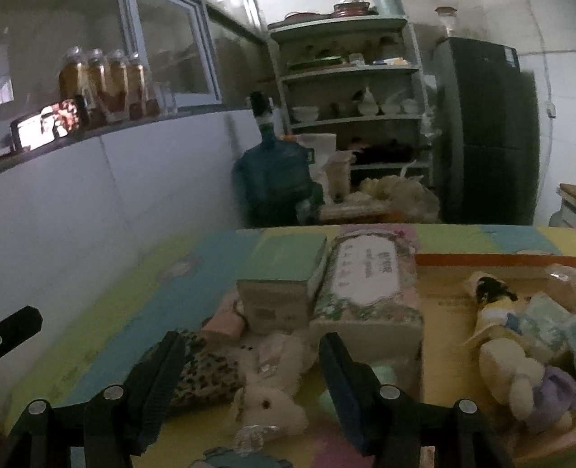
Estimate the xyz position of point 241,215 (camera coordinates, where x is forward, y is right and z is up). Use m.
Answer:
(1.014, -0.168, 0.068)

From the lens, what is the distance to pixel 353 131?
1.92 m

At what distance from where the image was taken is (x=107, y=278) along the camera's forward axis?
1.341ft

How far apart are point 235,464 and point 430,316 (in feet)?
0.69

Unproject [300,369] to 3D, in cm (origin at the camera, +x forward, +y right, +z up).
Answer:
(17.4, 1.0, -9.1)

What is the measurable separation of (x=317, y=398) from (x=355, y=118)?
183.4 cm

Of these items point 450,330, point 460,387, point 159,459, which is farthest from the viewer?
point 450,330

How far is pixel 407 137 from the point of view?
1842 millimetres

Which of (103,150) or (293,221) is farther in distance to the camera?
(293,221)

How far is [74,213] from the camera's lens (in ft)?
1.15

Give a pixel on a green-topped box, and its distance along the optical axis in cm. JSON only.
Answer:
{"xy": [283, 281], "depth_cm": 22.2}

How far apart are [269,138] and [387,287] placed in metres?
0.87

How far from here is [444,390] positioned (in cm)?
16.0

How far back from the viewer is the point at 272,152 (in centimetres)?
95.7

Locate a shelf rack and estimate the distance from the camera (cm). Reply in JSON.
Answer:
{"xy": [351, 73], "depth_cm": 166.0}

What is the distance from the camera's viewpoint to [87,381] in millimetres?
209

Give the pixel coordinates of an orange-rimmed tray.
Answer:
(505,261)

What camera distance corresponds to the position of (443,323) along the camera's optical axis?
0.722 feet

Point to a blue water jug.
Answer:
[276, 177]

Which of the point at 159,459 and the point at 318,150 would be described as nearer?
the point at 159,459

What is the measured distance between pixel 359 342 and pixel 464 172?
5.912ft

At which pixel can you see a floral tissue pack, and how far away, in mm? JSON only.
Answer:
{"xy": [369, 288], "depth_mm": 204}

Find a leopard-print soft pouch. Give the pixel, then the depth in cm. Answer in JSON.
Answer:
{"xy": [202, 378], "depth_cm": 18.7}
